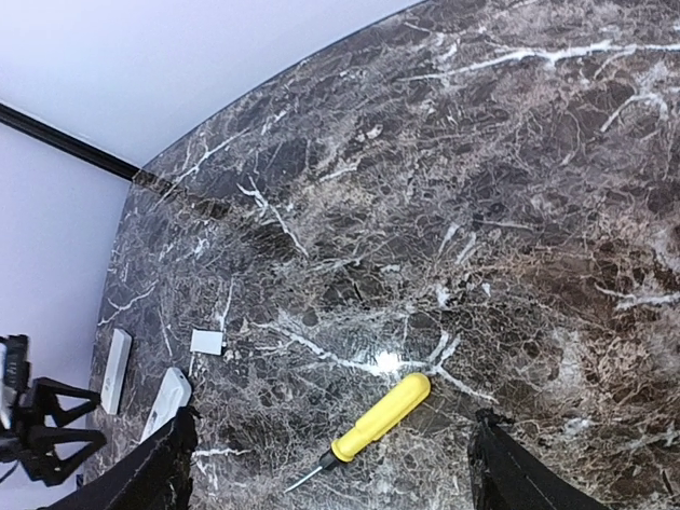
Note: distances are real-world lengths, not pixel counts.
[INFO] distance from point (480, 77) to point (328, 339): 0.247 m
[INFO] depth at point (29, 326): 0.546 m
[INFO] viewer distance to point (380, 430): 0.219 m
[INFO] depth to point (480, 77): 0.267 m
